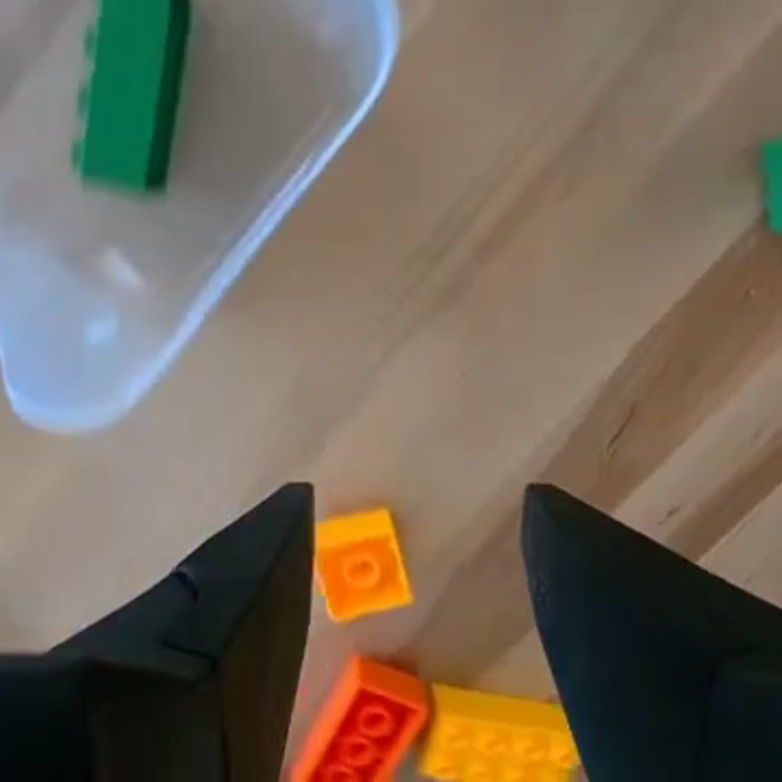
<question>For avoiding the small orange block near 361,559, which lateral direction is correct for the gripper?</question>
<answer>Right</answer>
<question>The spot occupied by the small orange block near 361,559 is where the red-orange block near 366,728 needs to end up; what move in the camera's left/right, up/down and forward/back directions gets it there?</question>
<answer>0.2cm to the left / 7.3cm up / 1.8cm back</answer>
<question>Quick question: if the gripper goes left, does it move away from the yellow block near 502,737? Yes or no?</question>
<answer>Yes</answer>
<question>Which vertical direction in the frame gets the small orange block near 361,559 over to the yellow block near 502,737?</question>
<answer>Down</answer>
